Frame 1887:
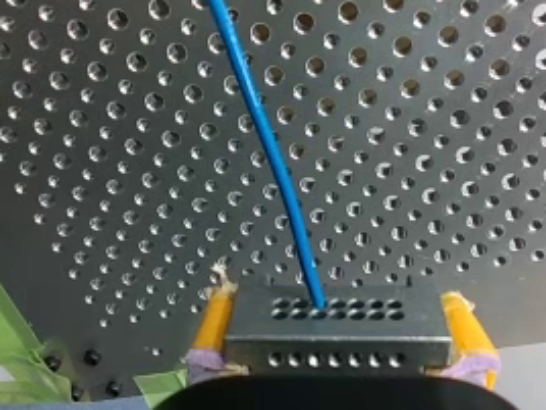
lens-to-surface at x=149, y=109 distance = 304 mm
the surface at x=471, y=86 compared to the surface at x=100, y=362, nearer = the surface at x=471, y=86
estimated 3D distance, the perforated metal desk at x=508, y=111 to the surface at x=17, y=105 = 236 mm
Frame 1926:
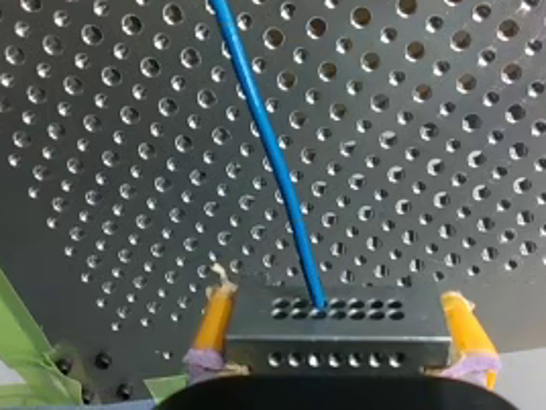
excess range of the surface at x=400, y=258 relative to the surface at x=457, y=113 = 50 mm
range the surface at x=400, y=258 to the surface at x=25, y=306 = 231 mm
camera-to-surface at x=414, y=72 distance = 276 mm
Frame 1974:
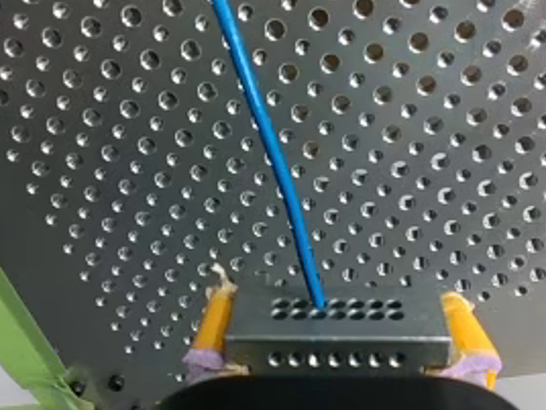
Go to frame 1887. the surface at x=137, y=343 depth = 398 mm
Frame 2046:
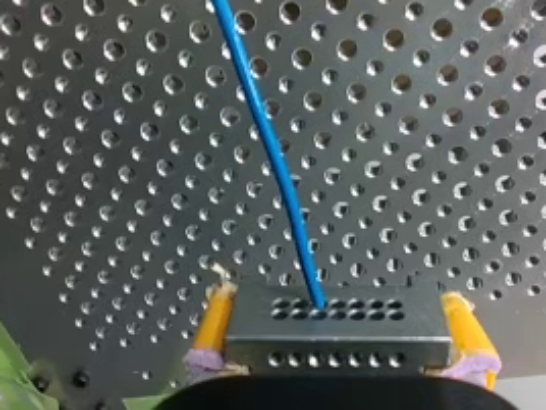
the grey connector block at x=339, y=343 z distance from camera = 110 mm
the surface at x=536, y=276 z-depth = 312 mm
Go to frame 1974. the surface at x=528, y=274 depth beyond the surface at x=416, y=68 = 50 mm
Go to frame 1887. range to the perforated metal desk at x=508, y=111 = 281 mm
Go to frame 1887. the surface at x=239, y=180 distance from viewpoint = 319 mm
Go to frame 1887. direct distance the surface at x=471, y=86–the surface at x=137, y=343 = 257 mm
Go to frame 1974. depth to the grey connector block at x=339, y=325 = 113 mm
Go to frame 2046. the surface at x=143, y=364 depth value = 389 mm
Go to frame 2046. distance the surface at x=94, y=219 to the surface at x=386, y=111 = 162 mm
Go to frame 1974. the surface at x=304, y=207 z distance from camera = 321 mm
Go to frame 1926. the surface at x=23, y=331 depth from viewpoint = 406 mm
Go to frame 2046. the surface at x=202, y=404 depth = 81 mm
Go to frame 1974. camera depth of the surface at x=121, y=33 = 284 mm
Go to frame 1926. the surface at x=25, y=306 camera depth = 392 mm
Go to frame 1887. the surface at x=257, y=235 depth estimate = 338 mm
